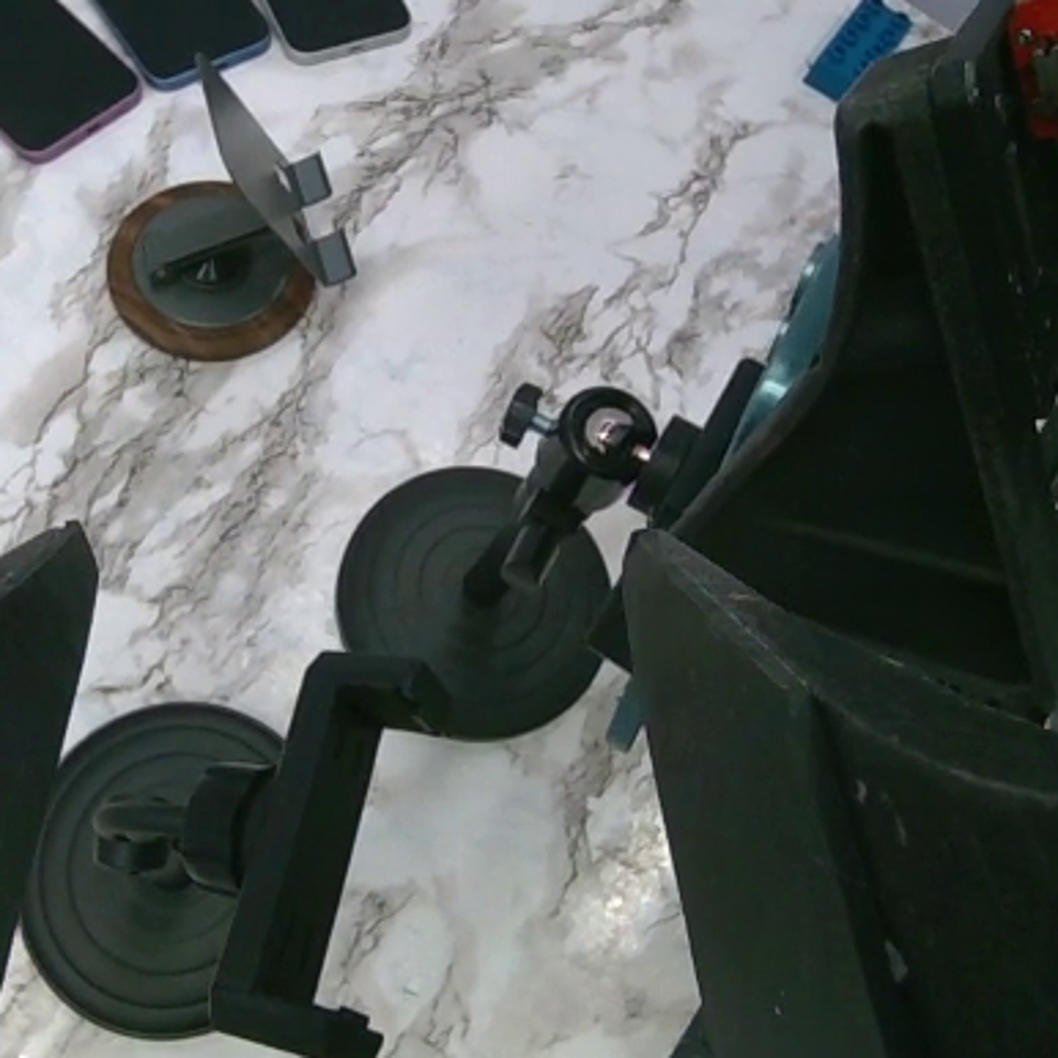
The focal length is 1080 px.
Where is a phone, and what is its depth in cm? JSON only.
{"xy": [39, 75], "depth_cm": 52.0}
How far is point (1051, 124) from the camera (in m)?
0.147
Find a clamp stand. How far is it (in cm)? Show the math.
Location: (215, 261)
Edge pixels: (135, 332), (284, 157)
Size in the image = √((284 − 135)² + (332 − 157)²) = 230 px
Physical size ≈ 10.1 cm
Distance from the camera = focal length × physical size / size in the image = 1080 × 10.1 / 230 = 47.4 cm
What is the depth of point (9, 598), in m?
0.120
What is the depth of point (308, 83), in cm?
54.7
